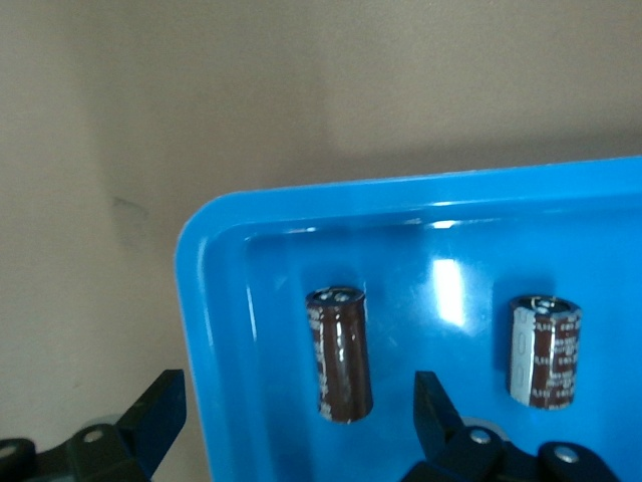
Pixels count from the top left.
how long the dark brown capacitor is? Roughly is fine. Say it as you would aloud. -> seven centimetres
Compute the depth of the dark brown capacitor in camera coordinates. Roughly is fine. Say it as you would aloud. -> eighteen centimetres
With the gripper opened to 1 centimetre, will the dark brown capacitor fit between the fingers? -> nope
